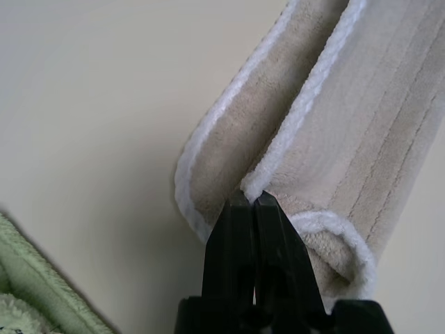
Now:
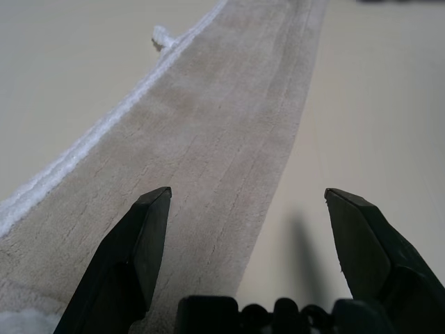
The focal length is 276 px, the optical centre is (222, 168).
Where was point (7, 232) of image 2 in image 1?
[208, 136]
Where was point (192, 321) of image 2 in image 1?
on the gripper
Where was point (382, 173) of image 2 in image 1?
out of view
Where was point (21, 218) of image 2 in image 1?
[216, 126]
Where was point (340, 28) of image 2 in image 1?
out of view
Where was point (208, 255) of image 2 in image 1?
[362, 183]
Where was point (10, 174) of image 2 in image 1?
[196, 84]
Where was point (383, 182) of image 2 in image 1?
out of view
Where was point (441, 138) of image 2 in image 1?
out of view
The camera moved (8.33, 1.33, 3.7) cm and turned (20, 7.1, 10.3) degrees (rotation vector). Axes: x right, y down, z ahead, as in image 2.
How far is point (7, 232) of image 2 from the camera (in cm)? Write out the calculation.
Same point in image 1: (208, 136)
Lens distortion: small
With the camera's turn undone = (208, 136) rotated by (-20, -7.1, -10.3) degrees = (176, 240)
Shift in x = 176 − 7 = 169 px
Pixels from centre = 176 − 222 = -46 px
Depth = (focal length × move right − pixels from centre × move ahead) ÷ shift = (276 × 8.33 − (-46) × 3.7) ÷ 169 = (2299.08 − (-170.2)) ÷ 169 = 2469.28 ÷ 169 = 14.6 cm
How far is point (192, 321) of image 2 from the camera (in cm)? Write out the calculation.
Same point in image 1: it moves with the camera, so can't triangulate
Depth ≈ 5.9 cm
